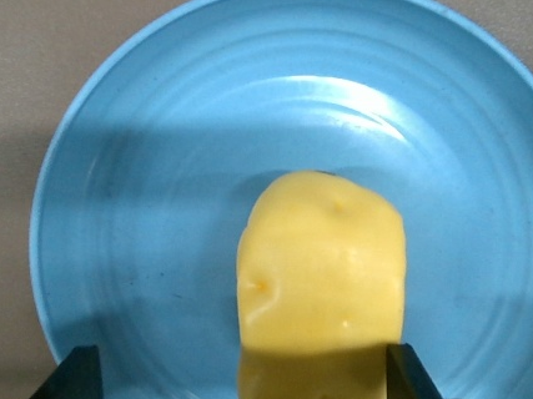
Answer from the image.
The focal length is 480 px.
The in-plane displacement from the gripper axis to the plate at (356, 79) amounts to 40 mm to the right and 94 mm up.
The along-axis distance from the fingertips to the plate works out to 18 mm.
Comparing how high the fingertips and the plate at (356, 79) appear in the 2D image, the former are lower.
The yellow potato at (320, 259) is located 48 mm from the end effector's fingertips.
